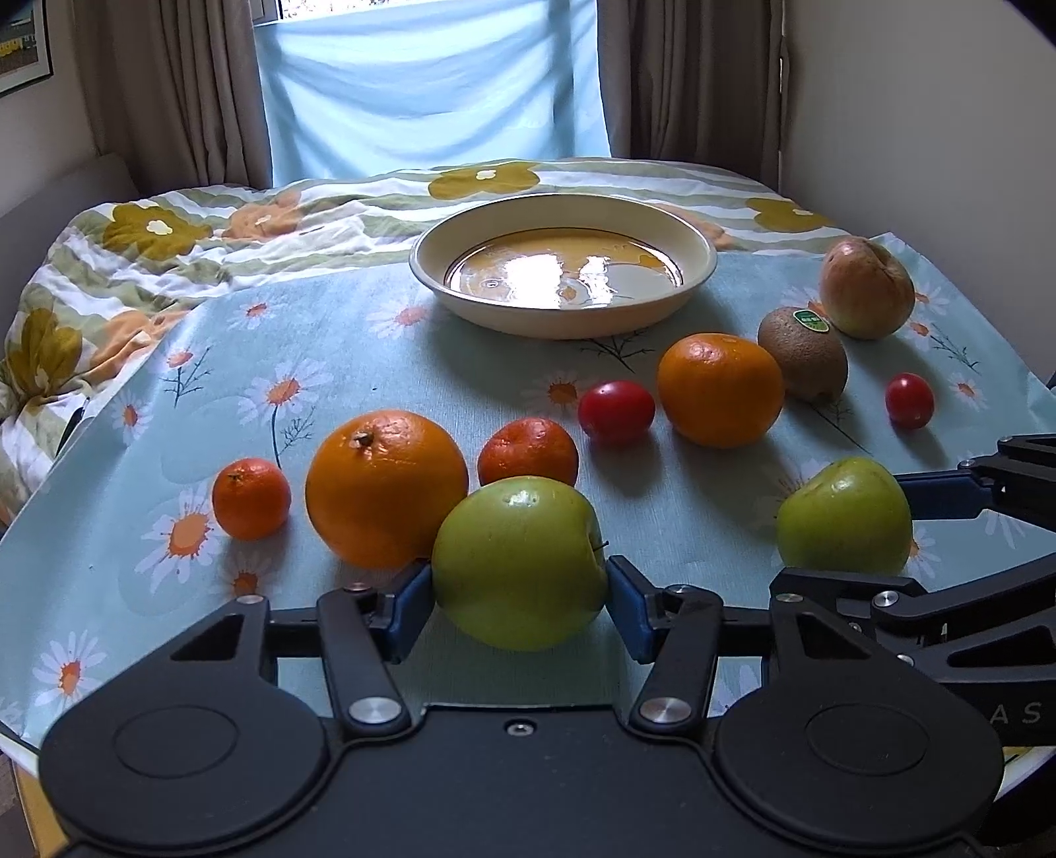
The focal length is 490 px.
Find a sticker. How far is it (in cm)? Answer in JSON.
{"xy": [804, 317], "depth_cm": 22.3}
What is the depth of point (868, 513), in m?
0.130
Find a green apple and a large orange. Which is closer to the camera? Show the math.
Green apple: pixel (519, 561), depth ~ 12.2 cm
Large orange: pixel (383, 484), depth ~ 15.3 cm
Compare the depths: 12.2 < 15.3
Closer: green apple
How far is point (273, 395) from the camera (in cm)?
26.0
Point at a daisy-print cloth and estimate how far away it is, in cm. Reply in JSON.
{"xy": [115, 555], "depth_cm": 18.5}
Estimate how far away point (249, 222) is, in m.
1.028
